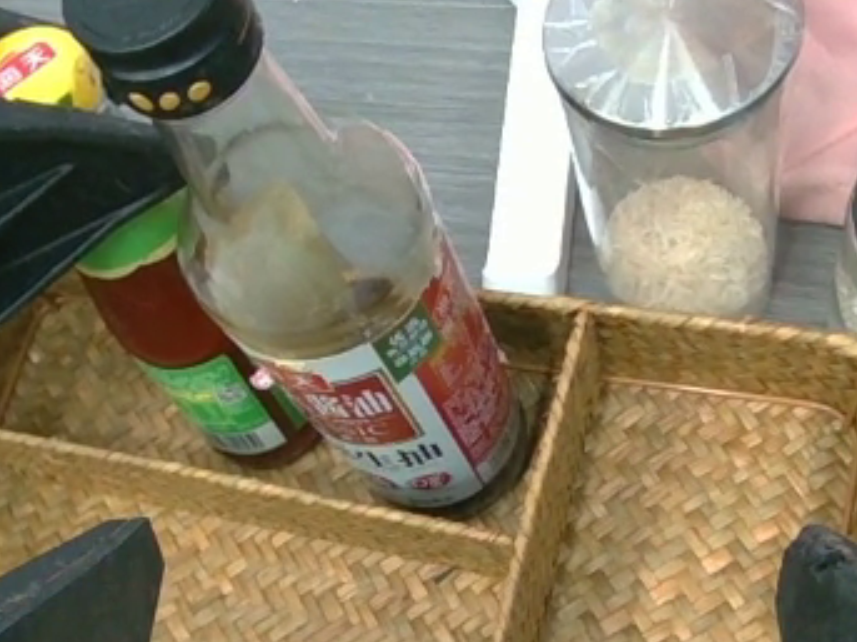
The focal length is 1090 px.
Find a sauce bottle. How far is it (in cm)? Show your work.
Pixel: (318, 258)
Edges: (185, 273), (415, 164)
Span in pixels = √((415 − 185)² + (273 − 164)²) = 255 px
Actual span ≈ 6.1 cm
Depth = focal length × actual span / span in pixels = 1090 × 6.1 / 255 = 26.1 cm
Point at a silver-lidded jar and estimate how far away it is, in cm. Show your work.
Pixel: (673, 16)
Edges: (565, 101), (780, 128)
Span in pixels = √((780 − 565)² + (128 − 101)²) = 217 px
Actual span ≈ 5.9 cm
Depth = focal length × actual span / span in pixels = 1090 × 5.9 / 217 = 29.6 cm
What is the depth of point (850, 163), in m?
0.407
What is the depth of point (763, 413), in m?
0.396
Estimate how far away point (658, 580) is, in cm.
38.3
